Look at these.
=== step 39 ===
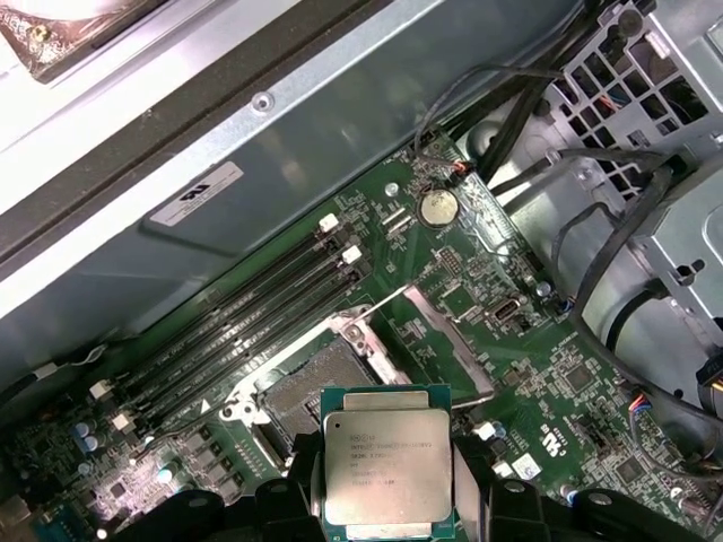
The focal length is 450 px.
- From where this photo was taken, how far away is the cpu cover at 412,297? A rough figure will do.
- approximately 248 mm
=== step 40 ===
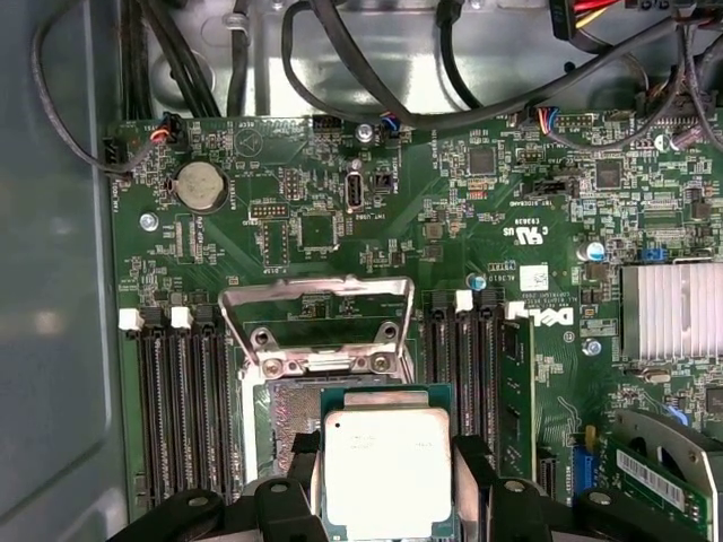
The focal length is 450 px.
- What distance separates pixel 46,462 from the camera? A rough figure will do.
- approximately 150 mm
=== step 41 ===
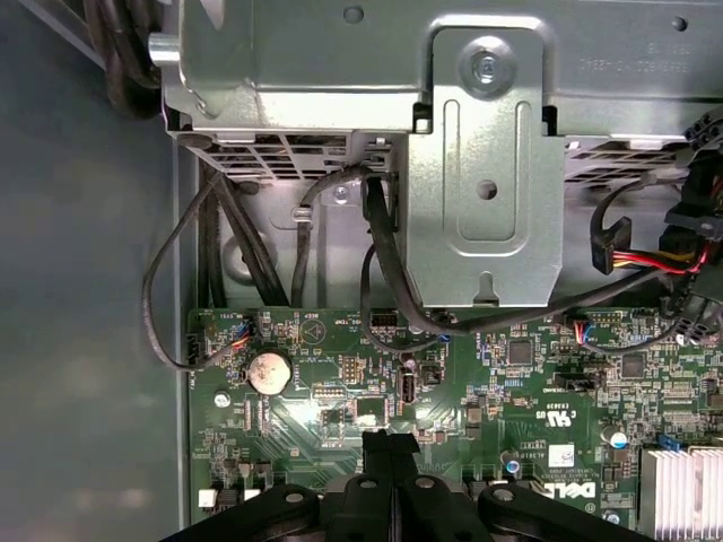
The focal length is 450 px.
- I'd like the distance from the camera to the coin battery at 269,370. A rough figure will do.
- approximately 211 mm
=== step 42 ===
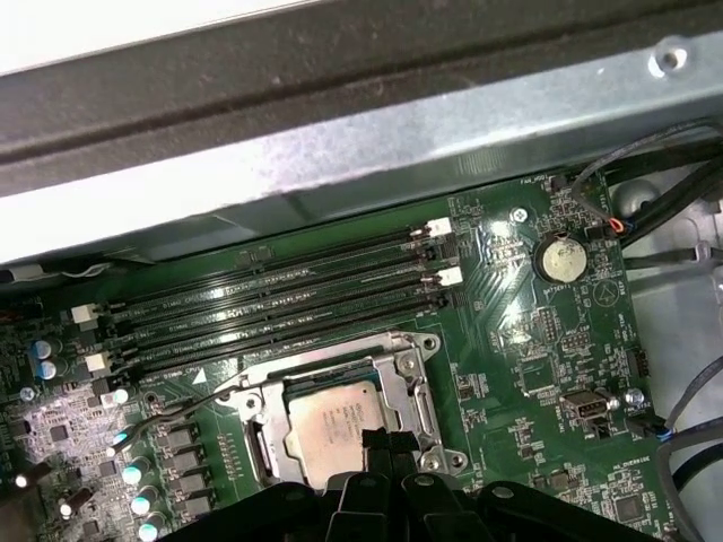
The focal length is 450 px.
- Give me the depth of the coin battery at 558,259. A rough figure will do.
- approximately 197 mm
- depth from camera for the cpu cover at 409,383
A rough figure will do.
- approximately 198 mm
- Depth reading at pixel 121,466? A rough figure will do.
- approximately 197 mm
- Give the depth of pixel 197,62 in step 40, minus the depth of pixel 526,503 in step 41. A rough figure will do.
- 102 mm
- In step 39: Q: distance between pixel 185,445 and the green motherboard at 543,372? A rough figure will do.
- approximately 202 mm
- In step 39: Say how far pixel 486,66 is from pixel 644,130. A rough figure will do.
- approximately 82 mm
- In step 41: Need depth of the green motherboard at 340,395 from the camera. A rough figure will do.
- approximately 219 mm
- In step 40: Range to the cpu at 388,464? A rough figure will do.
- approximately 138 mm
